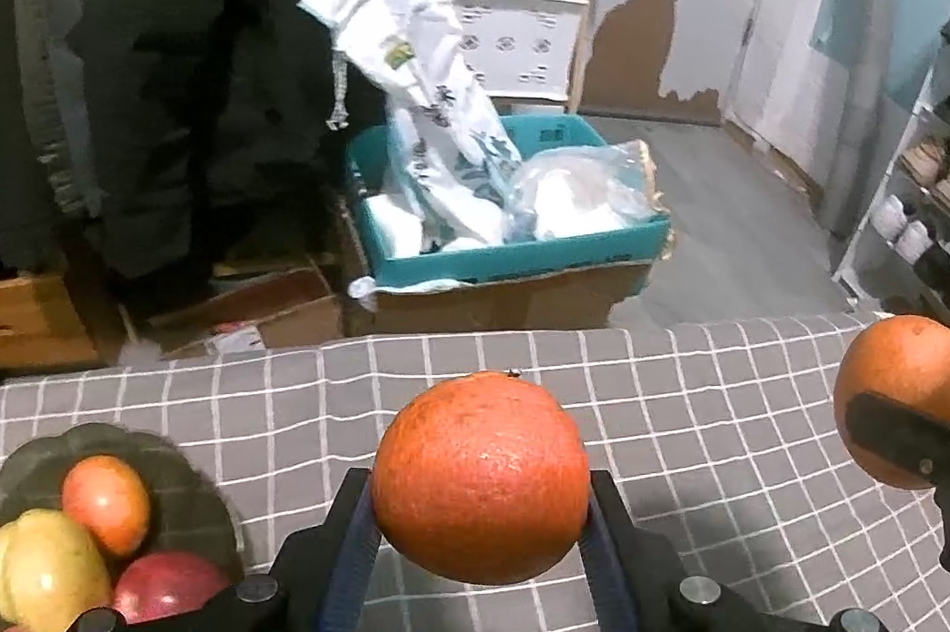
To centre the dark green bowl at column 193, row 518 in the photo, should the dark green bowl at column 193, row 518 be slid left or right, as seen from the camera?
Right.
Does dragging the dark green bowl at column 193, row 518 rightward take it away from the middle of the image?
No.
